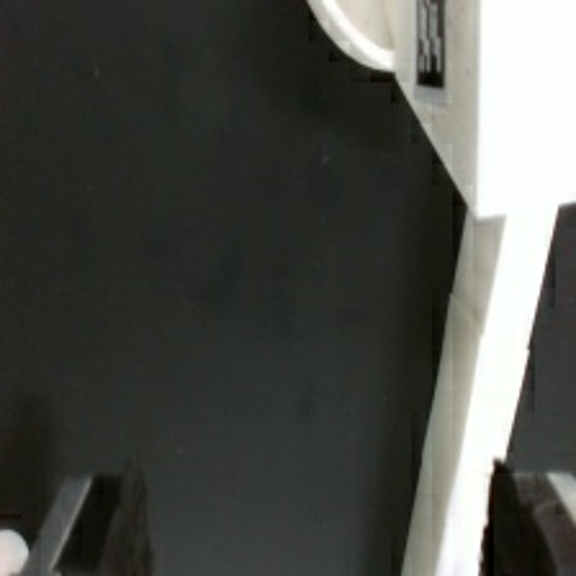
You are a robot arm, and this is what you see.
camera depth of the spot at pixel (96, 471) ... 7.9 inches.
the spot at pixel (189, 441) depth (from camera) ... 7.9 inches.
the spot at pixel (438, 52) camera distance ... 4.3 inches.
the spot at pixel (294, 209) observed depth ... 7.2 inches.
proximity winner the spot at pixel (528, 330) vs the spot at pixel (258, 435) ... The spot at pixel (528, 330).
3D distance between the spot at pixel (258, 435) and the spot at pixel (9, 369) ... 4.6 inches.
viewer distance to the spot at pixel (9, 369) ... 7.4 inches.
